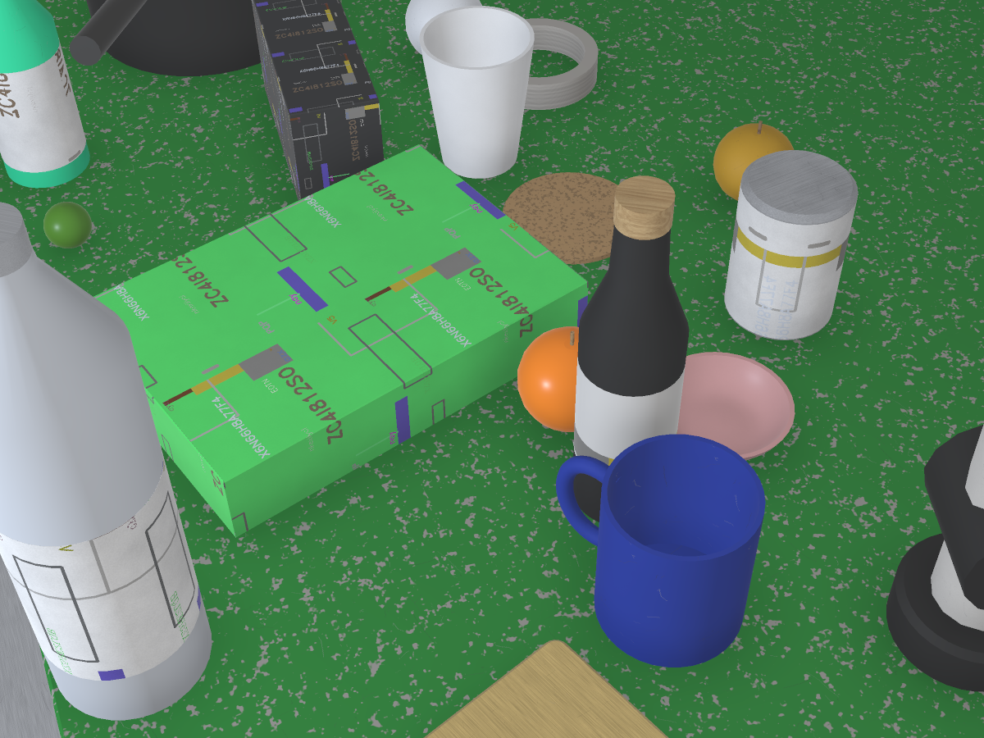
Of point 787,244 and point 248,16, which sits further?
point 248,16

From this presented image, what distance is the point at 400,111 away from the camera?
115.3cm

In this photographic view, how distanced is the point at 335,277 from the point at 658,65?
404mm

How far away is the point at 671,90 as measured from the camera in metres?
1.168

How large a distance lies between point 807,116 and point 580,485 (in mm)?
444

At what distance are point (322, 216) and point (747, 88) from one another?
0.398 metres

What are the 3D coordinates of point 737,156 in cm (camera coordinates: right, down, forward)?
(17.8, -15.4, 103.1)

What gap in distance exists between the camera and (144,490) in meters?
0.670

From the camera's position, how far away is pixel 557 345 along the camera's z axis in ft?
2.878

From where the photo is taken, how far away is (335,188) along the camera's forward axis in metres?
1.002

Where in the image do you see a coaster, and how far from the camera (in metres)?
(567, 214), 1.054 metres

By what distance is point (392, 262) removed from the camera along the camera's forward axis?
3.104 feet

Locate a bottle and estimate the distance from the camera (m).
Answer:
[630,338], 0.750 m

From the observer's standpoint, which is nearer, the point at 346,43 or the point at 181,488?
the point at 181,488

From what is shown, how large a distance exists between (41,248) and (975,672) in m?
0.697

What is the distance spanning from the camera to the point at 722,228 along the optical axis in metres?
1.047

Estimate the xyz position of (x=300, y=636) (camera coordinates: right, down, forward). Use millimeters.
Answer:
(-108, 151, 805)

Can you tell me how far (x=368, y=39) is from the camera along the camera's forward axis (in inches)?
48.27

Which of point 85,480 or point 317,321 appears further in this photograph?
point 317,321
